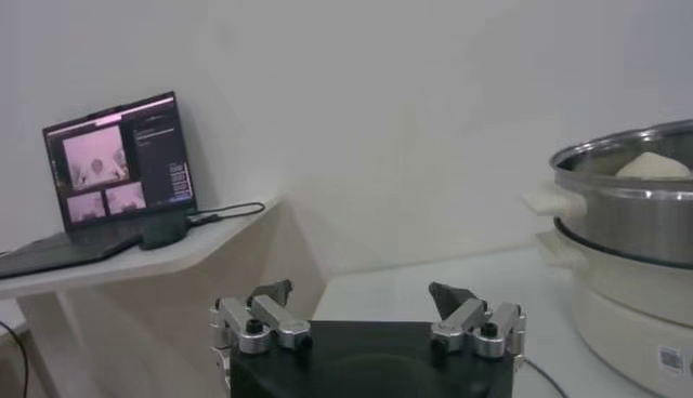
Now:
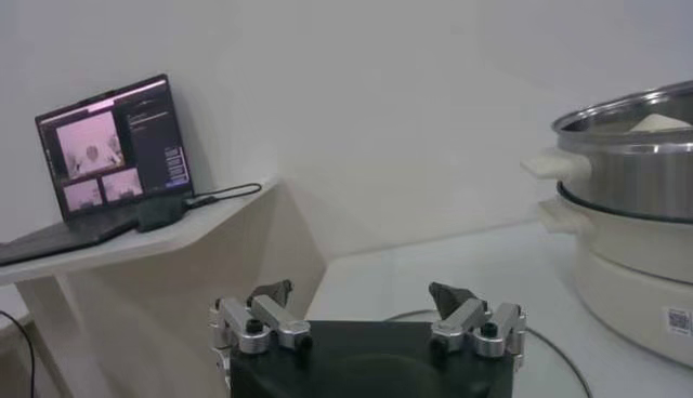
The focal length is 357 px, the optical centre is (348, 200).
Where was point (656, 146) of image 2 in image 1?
[649, 192]
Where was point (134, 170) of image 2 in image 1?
[138, 184]
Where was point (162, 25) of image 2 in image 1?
[172, 44]
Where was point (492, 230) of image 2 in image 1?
[490, 255]
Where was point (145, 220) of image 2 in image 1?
[149, 238]
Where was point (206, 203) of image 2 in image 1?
[209, 221]
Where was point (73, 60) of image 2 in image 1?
[83, 74]
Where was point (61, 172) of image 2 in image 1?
[65, 183]
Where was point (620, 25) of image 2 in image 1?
[618, 60]
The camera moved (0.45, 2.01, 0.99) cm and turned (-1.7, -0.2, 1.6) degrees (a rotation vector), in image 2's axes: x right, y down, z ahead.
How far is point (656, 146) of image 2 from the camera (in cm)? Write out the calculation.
In image 1: (649, 192)
Lens distortion: small
Without the rotation = (649, 192) rotated by (1.7, 0.2, -1.6) degrees = (651, 173)
Shift in y = 173 - 146 = 27 px
Pixels from centre = 173 - 200 = -27 px
Depth = (focal length * move down - pixels from centre * move ahead) / shift = (357 * 2.01 - (-27) * 0.99) / 27 = (717.57 - (-26.73)) / 27 = 744.3 / 27 = 27.6 cm
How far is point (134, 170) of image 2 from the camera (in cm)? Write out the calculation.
In image 1: (138, 184)
Lens distortion: small
Without the rotation = (138, 184) rotated by (1.7, 0.2, -1.6) degrees = (139, 179)
Shift in y = 179 - 170 = 9 px, too small to triangulate
Depth ~ 75.6 cm
